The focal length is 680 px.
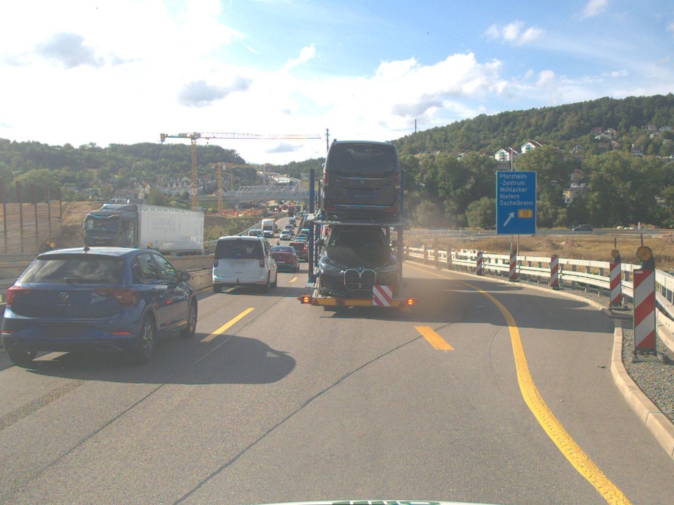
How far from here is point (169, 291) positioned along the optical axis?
9537 mm

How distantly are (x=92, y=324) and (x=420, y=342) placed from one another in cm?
526

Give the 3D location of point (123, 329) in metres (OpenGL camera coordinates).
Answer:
(-2.47, -0.85, -7.93)

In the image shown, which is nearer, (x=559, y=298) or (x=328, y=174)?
(x=328, y=174)

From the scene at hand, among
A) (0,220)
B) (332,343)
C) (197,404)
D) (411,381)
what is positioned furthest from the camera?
(0,220)

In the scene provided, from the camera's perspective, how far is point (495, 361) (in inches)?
364

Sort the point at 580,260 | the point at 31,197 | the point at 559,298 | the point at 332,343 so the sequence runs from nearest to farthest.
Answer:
the point at 332,343, the point at 559,298, the point at 580,260, the point at 31,197

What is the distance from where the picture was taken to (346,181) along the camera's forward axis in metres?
15.2

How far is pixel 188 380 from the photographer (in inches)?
297

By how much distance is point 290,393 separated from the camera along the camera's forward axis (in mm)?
7038

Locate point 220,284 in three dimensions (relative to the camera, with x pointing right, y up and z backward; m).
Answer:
(-3.79, -1.00, -22.15)

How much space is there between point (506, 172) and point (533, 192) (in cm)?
165

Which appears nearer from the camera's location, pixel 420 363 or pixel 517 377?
pixel 517 377

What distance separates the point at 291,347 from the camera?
33.3 ft

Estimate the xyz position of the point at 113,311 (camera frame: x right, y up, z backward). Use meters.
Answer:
(-2.59, -0.65, -7.95)

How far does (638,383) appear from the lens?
7304 millimetres

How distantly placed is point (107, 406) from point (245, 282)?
596 inches

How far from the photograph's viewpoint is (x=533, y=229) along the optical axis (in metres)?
33.7

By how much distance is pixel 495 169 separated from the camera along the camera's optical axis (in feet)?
110

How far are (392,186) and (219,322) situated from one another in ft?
15.7

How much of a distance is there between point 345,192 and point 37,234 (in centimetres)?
5073

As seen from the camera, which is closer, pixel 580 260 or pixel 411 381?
pixel 411 381

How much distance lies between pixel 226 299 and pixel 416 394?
12.7 meters
